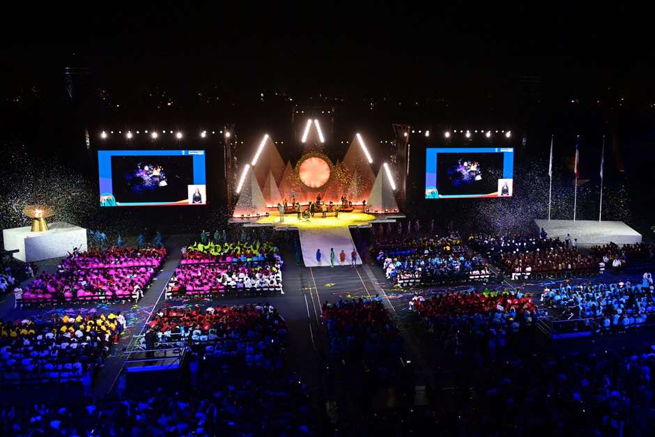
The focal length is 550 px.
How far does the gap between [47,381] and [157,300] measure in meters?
7.20

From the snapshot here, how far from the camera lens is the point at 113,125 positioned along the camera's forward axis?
103 ft

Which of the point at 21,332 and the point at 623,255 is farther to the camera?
the point at 623,255

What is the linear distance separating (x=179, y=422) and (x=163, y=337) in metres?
6.09

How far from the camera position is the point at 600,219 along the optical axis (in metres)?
35.4

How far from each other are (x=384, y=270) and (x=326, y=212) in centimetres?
970

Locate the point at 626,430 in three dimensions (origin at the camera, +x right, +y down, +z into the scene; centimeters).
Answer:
(602, 427, 1115)

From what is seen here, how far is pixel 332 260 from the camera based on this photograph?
26562mm

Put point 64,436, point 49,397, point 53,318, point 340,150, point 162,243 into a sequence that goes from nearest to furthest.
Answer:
point 64,436 < point 49,397 < point 53,318 < point 162,243 < point 340,150

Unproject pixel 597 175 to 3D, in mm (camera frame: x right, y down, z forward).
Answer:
(17186, -2750, 35219)

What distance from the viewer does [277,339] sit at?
53.1 feet

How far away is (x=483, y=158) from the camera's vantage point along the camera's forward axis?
1362 inches

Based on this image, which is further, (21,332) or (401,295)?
(401,295)

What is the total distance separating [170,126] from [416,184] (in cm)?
1520

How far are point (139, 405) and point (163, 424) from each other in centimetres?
101

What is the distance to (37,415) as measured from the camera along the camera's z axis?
1129 centimetres

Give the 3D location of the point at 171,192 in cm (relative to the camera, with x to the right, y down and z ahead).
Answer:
(-922, -152, 3262)

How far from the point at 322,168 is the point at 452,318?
2000 centimetres

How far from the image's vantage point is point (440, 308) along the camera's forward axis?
1831 cm

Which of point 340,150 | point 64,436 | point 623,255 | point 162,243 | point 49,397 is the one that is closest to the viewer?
point 64,436

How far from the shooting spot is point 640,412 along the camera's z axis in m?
11.9

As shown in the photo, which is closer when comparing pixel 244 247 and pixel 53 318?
pixel 53 318

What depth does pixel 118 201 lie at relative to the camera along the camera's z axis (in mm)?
32062
